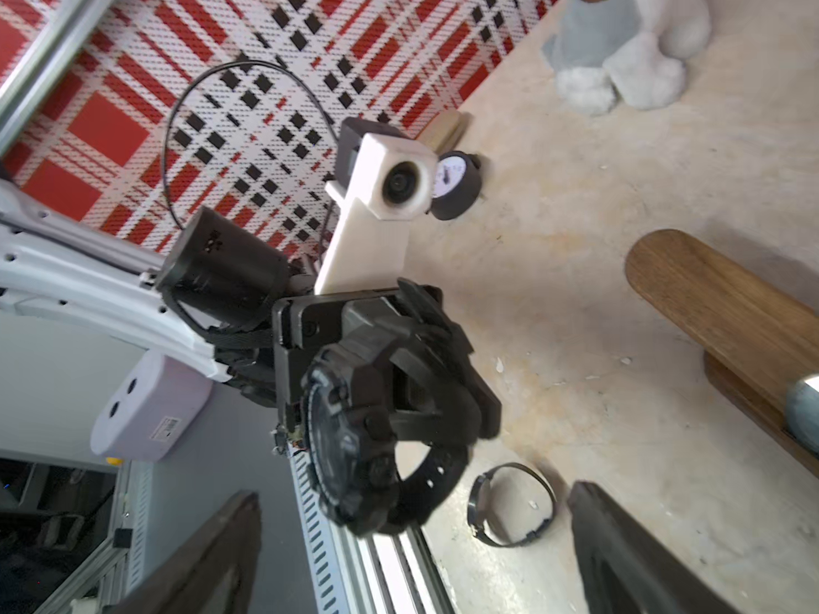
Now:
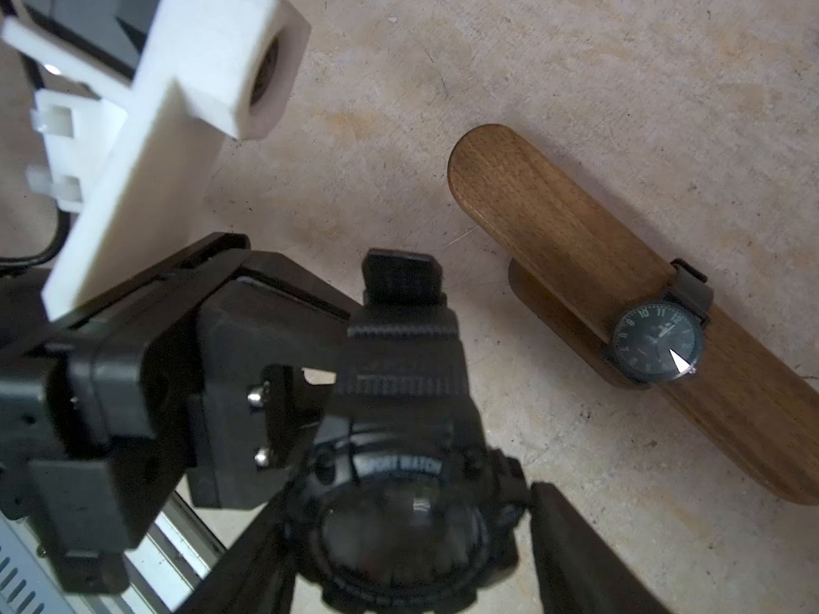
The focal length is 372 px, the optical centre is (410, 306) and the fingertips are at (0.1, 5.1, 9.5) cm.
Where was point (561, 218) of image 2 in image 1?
[730, 299]
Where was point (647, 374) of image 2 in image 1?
out of view
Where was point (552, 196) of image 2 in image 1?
[721, 281]
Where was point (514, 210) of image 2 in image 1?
[682, 292]
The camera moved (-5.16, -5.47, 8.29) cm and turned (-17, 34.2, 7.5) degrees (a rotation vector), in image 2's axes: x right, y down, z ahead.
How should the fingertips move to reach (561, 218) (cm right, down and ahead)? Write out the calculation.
Same point in image 1: (730, 299)
Lens distortion: small
Without the rotation = (730, 299) rotated by (17, -34.2, -7.5) degrees = (450, 176)
Parallax in x = 450 - 561 = -111 px
Pixels from centre = 450 - 410 = 40 px
Depth = (focal length * move right - pixels from centre * move ahead) / parallax = (372 * (-5.16) - 40 * 8.29) / (-111) = (-1919.52 - 331.6) / (-111) = -2251.12 / (-111) = 20.3 cm
Right of the camera ≈ 8.2 cm
Down from the camera ≈ -4.5 cm
Offset = (right, down, depth) - fingertips = (8.2, -4.5, 20.3) - (0.1, 5.1, 9.5) = (8.1, -9.6, 10.8) cm
Between the fingers? no
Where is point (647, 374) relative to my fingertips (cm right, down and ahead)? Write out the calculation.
Same point in image 1: out of view, so can't triangulate
Depth ≈ 19.4 cm
Right of the camera ≈ 12.3 cm
Down from the camera ≈ 3.3 cm
Offset = (right, down, depth) - fingertips = (12.3, 3.3, 19.4) - (0.1, 5.1, 9.5) = (12.2, -1.8, 9.9) cm
Between the fingers? no
